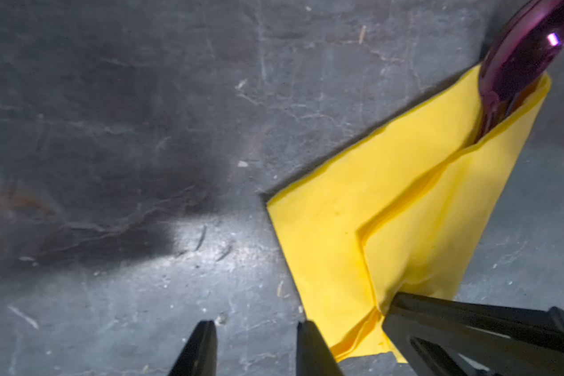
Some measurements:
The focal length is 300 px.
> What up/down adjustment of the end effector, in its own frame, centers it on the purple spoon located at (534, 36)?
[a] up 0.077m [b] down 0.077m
[a] up 0.077m
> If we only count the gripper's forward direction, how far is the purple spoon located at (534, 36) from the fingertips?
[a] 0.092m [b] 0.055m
[a] 0.092m
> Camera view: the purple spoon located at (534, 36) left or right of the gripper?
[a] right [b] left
[a] right
